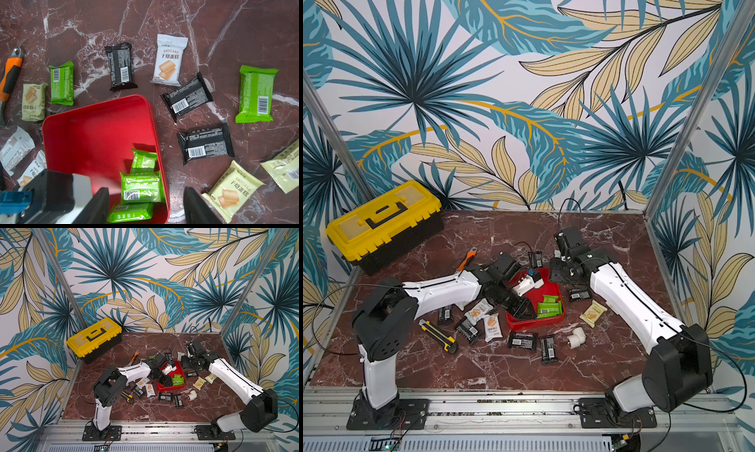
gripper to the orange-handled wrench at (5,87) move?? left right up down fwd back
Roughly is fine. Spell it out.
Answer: Left: three hundred eleven millimetres, up: twelve millimetres, forward: two hundred twenty-six millimetres.
